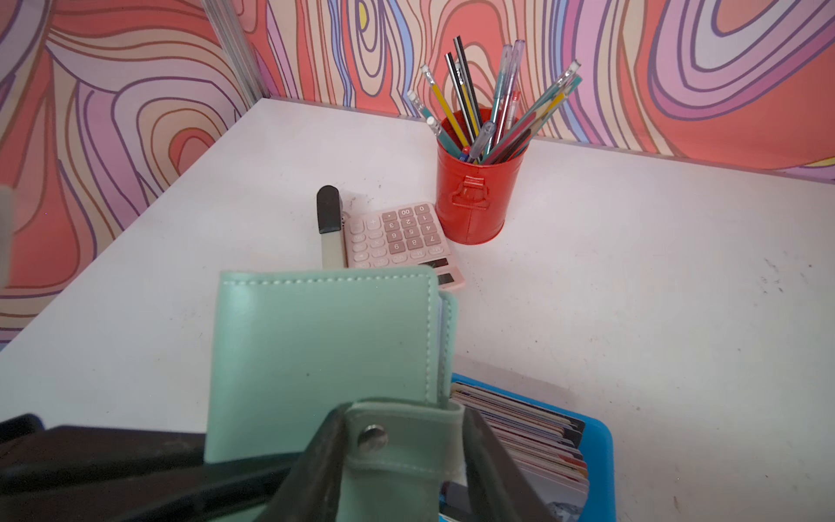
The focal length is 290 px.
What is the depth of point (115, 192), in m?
0.45
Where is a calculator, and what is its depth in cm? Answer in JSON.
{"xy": [398, 236], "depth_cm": 35.1}
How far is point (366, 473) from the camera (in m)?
0.09
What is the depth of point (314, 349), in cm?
8.8
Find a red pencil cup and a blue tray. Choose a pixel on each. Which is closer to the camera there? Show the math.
Red pencil cup: at (474, 187), depth ≈ 29.5 cm
Blue tray: at (596, 444), depth ≈ 21.5 cm
Compare the depths: 21.5 < 29.5
Closer: blue tray
